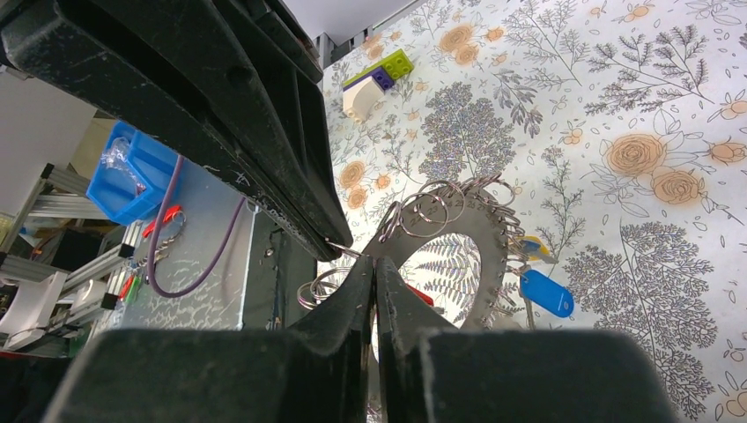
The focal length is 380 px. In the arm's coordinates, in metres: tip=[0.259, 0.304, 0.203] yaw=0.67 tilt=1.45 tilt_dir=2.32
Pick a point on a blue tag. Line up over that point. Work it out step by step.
Blue tag: pixel (556, 303)
Where the gripper would land: (520, 353)
Gap right in the picture ≈ 0.038 m
Gap up in the picture ≈ 0.024 m
Picture right, in the arm's axes = (cos(yaw), sin(yaw)) = (cos(0.67), sin(0.67)) = (0.784, 0.621)
Picture up, in the arm's axes = (-sin(yaw), cos(yaw)) = (-0.621, 0.784)
Move = gap right · picture right + gap up · picture up = 0.038 · (0.784, 0.621) + 0.024 · (-0.621, 0.784) = (0.015, 0.042) m
New position = tip + move = (0.259, 0.304) + (0.015, 0.042) = (0.274, 0.346) m
Length of the move = √(0.015² + 0.042²) = 0.045 m
Lined up to begin with (within 0.02 m)? 0.045 ≥ 0.02, so no
